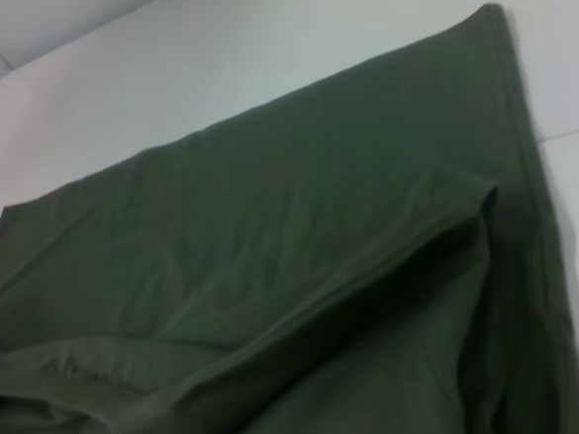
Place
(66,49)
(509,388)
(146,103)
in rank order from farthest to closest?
(66,49)
(146,103)
(509,388)

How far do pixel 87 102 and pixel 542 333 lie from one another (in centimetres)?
68.0

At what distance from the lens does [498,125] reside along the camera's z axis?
0.361 m

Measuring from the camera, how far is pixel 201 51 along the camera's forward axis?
0.709 m

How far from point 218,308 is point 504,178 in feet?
0.598

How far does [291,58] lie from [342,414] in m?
0.391

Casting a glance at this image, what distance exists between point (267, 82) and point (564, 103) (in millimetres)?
288

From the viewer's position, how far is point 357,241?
347 millimetres

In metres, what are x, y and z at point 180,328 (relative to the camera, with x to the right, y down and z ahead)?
(-0.067, 0.069, 0.371)

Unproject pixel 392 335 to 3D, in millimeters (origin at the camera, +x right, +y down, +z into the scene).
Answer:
(49, 56, 284)

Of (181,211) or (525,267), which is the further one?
(181,211)

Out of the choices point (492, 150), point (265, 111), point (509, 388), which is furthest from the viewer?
point (265, 111)

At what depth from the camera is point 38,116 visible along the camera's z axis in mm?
849

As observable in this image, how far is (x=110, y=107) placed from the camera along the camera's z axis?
28.69 inches

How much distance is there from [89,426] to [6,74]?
37.89 inches

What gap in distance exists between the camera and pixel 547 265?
276 millimetres

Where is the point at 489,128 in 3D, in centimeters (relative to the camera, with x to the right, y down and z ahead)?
(12.0, -5.4, 36.2)

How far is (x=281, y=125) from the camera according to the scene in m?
0.493

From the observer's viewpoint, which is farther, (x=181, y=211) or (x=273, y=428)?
(x=181, y=211)

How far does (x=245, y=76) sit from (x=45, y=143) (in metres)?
0.305

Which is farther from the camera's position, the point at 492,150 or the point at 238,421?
the point at 492,150

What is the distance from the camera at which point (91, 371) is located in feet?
1.241

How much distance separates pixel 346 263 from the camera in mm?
327
